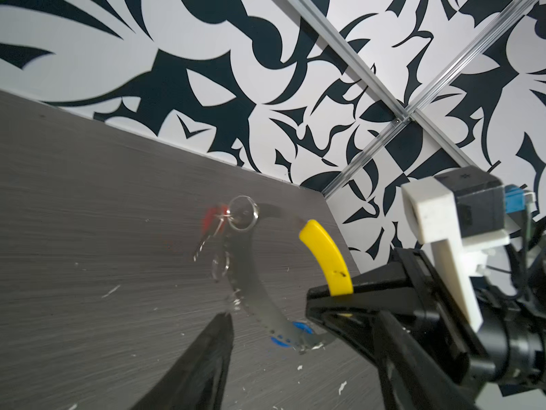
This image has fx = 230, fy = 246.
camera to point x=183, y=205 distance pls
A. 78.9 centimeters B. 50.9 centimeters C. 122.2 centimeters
B
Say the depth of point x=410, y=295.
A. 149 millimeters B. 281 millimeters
A
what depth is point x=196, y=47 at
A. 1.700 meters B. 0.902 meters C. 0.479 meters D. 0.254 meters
C
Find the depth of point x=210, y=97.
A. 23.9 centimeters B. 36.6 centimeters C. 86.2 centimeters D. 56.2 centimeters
D
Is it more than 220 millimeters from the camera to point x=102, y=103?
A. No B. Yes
B
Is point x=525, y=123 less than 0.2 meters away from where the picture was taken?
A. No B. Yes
A
